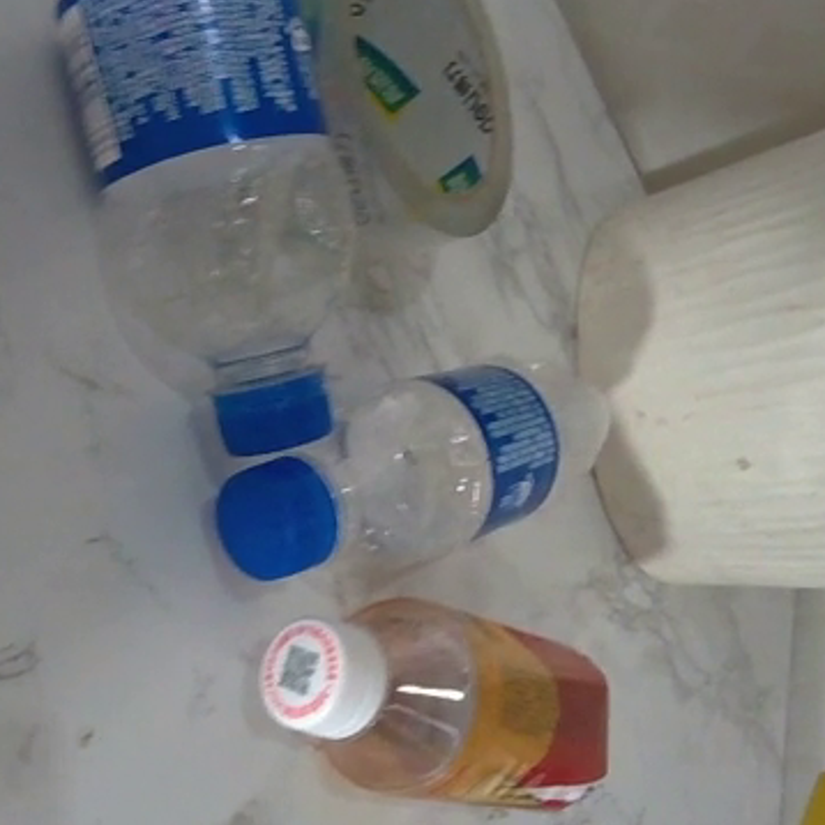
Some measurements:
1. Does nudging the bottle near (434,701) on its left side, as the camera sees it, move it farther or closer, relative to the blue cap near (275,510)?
farther
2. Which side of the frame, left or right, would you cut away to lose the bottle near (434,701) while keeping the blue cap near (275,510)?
right
